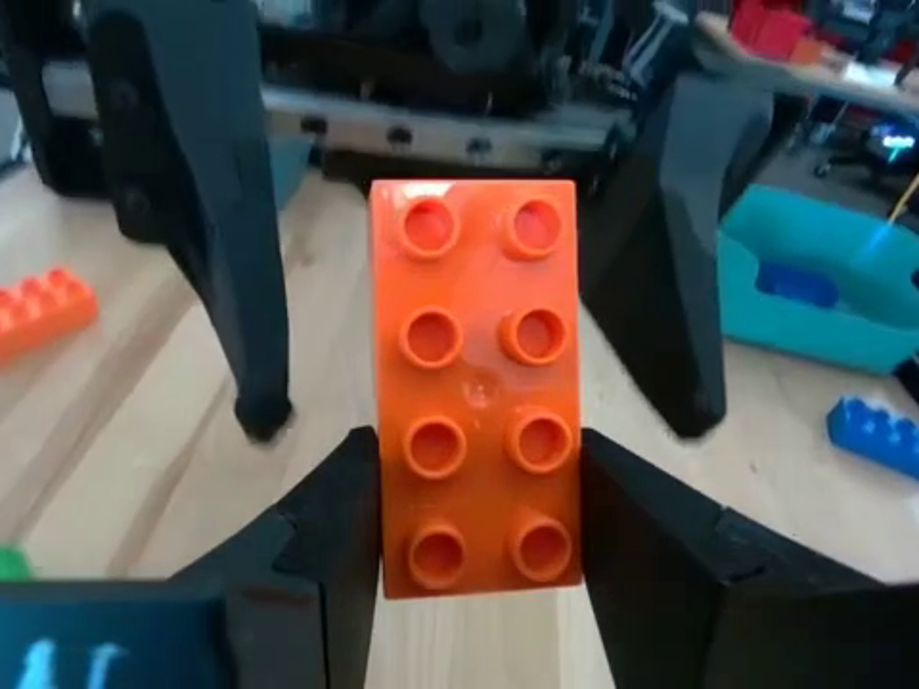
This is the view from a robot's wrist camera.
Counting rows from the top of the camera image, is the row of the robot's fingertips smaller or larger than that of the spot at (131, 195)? larger
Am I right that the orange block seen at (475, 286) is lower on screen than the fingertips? no
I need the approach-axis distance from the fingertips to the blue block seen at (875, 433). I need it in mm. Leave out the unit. 255
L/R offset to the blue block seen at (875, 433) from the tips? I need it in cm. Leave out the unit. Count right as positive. +28.6
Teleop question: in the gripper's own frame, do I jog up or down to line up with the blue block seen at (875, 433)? down
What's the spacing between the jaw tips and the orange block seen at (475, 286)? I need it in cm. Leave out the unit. 3.1
